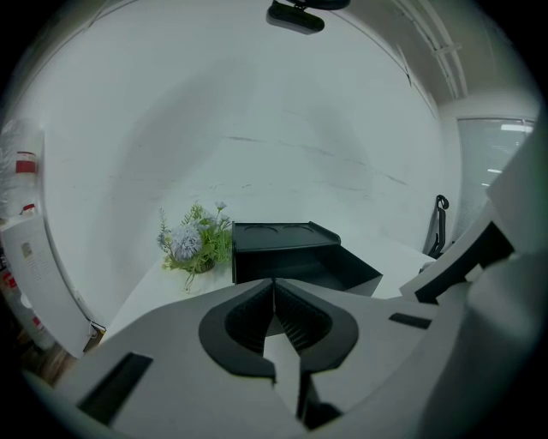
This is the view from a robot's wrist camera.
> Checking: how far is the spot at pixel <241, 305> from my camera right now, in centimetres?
6.8
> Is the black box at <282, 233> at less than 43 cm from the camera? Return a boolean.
True
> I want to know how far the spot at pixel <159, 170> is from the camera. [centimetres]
26.7
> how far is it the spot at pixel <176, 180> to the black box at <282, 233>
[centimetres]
30.9
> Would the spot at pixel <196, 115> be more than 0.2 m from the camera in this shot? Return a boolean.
True
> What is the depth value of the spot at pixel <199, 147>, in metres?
0.283
